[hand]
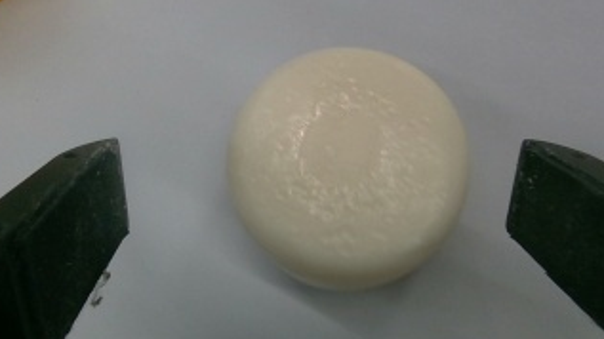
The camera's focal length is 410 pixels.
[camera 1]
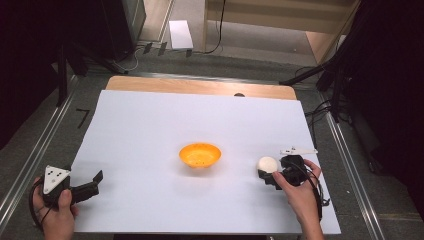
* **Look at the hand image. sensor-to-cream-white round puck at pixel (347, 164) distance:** 0.102m
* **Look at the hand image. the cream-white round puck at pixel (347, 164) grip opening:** 0.061m
